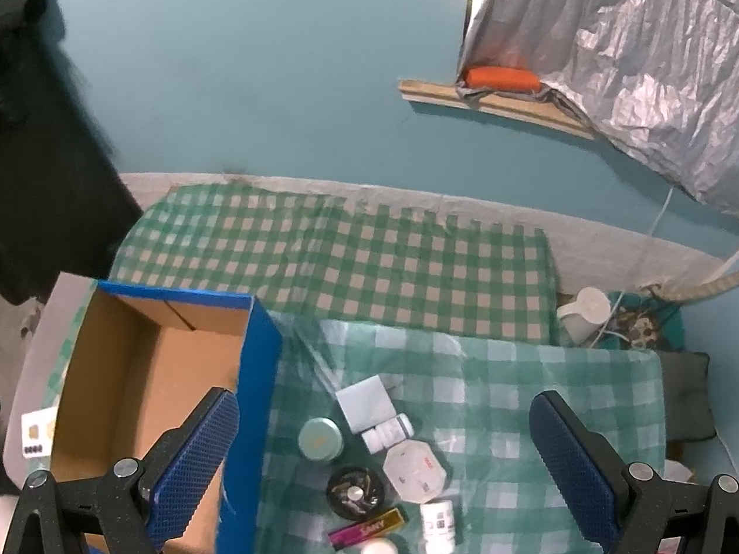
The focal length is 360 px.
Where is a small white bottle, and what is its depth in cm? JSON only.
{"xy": [390, 432], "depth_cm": 34.3}
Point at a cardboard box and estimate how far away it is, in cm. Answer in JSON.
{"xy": [149, 353], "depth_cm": 40.0}
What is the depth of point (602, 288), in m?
1.087
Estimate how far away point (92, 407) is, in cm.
31.3
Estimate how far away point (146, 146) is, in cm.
86.0
